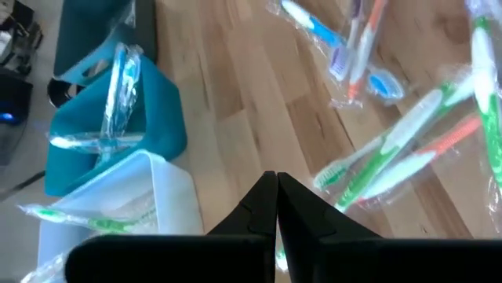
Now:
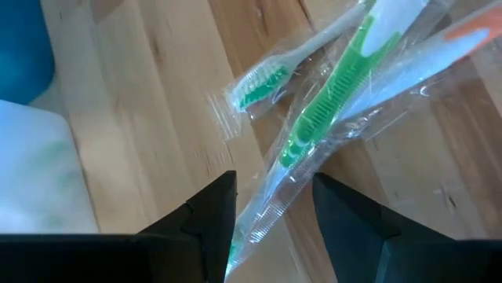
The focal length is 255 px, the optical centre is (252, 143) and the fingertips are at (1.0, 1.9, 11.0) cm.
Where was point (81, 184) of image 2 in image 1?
[198, 216]
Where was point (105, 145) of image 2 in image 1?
[216, 193]
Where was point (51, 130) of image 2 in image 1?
[183, 180]
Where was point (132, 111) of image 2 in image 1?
[238, 175]
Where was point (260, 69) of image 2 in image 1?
[331, 168]
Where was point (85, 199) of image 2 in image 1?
[201, 225]
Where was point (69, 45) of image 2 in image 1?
[198, 131]
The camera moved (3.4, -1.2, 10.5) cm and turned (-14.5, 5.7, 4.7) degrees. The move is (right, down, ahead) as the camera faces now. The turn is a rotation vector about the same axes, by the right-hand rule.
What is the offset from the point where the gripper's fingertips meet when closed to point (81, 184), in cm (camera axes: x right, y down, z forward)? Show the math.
Same point in image 1: (198, 216)
Lens distortion: small
With the camera's turn undone = (198, 216) rotated by (14.5, -5.7, -4.7) degrees = (177, 156)
Disparity in x = 177 - 81 = 96 px
Pixels from centre = 177 - 252 = -75 px
Depth = (focal length * move right - pixels from centre * move ahead) / disparity = (255 * 3.4 - (-75) * 10.5) / 96 = (867 - (-787.5)) / 96 = 1654.5 / 96 = 17.2 cm
Right of the camera = (x - centre x) * depth / focal length = (81 - 252) * 17.2 / 255 = -11.5 cm
Down from the camera = (y - centre y) * depth / focal length = (184 - 143) * 17.2 / 255 = 2.8 cm
From the fingertips = (right, down, depth) - fingertips = (-11.5, 2.8, 17.2) - (1.0, 1.9, 11.0) = (-12.5, 0.9, 6.2) cm
If I closed now, would that point be between the fingertips? no
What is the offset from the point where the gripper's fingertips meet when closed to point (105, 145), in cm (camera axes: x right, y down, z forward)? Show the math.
Same point in image 1: (216, 193)
Lens distortion: small
With the camera's turn undone = (216, 193) rotated by (14.5, -5.7, -4.7) degrees = (192, 132)
Disparity in x = 192 - 105 = 87 px
Pixels from centre = 192 - 252 = -60 px
Depth = (focal length * move right - pixels from centre * move ahead) / disparity = (255 * 3.4 - (-60) * 10.5) / 87 = (867 - (-630)) / 87 = 1497 / 87 = 17.2 cm
Right of the camera = (x - centre x) * depth / focal length = (105 - 252) * 17.2 / 255 = -9.9 cm
Down from the camera = (y - centre y) * depth / focal length = (145 - 143) * 17.2 / 255 = 0.1 cm
From the fingertips = (right, down, depth) - fingertips = (-9.9, 0.1, 17.2) - (1.0, 1.9, 11.0) = (-10.9, -1.8, 6.2) cm
If I closed now, would that point be between the fingertips? no
